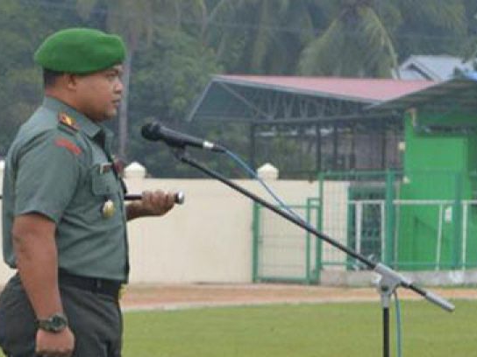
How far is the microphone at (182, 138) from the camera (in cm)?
629.7
